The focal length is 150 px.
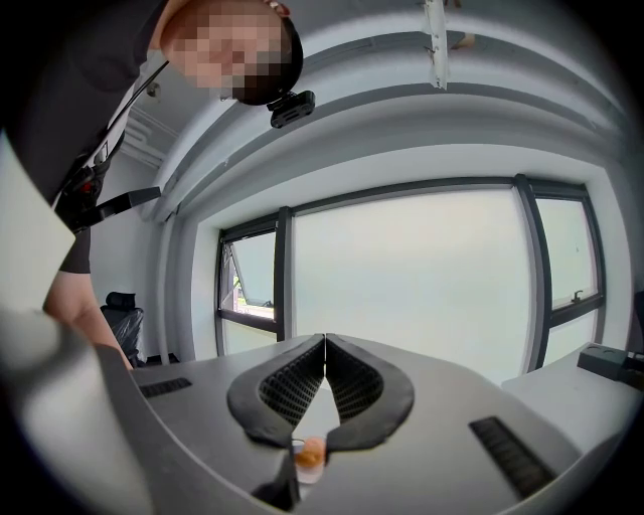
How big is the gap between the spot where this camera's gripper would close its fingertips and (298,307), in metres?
0.992

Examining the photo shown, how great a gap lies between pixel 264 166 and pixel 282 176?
0.237 meters

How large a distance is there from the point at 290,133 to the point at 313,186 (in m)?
0.335

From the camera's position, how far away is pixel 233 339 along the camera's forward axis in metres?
1.251

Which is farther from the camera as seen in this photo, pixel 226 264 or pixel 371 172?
pixel 226 264

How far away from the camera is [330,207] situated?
1.023 meters

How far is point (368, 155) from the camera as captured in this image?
604 mm

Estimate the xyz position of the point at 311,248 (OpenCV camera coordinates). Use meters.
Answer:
(-0.093, -0.034, 1.055)

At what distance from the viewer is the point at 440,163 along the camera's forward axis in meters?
0.586

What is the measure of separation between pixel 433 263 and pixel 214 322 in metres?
1.879

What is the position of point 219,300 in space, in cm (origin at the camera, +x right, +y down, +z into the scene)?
(-105.0, 46.6, 131.4)

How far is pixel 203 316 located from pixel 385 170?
1.845 m

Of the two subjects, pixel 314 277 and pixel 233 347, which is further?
pixel 233 347

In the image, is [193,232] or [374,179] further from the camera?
[193,232]

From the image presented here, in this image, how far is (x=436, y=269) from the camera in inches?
28.55

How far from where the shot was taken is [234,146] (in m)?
0.681

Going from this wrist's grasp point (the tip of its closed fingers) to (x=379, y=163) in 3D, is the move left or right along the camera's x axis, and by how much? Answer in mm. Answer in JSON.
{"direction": "right", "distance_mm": 271}

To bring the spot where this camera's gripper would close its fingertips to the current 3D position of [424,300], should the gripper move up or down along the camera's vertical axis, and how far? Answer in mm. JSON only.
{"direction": "down", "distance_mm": 201}

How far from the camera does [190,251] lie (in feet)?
4.012

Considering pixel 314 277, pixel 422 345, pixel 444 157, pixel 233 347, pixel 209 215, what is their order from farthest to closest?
pixel 233 347 → pixel 209 215 → pixel 314 277 → pixel 422 345 → pixel 444 157

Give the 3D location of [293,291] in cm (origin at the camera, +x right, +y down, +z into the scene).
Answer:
(-22.2, 26.4, 104.3)

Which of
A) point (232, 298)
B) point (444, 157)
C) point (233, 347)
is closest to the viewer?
point (444, 157)

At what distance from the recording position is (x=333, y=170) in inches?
27.78

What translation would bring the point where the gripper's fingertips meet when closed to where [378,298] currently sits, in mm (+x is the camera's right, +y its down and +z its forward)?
(317, 203, 721)

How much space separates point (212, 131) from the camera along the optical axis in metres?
0.628

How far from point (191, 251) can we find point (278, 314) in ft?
3.611

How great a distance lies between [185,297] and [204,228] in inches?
28.03
